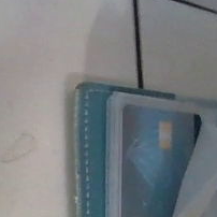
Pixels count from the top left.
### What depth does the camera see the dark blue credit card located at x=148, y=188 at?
It's roughly 0.172 metres from the lens.

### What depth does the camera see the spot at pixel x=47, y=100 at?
It's roughly 0.151 metres from the lens.

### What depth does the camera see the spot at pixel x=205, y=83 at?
It's roughly 0.228 metres from the lens.

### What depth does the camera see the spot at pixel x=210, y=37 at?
It's roughly 0.236 metres from the lens.

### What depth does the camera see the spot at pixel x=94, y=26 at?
It's roughly 0.173 metres from the lens.

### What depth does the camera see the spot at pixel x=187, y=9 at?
It's roughly 0.224 metres from the lens.

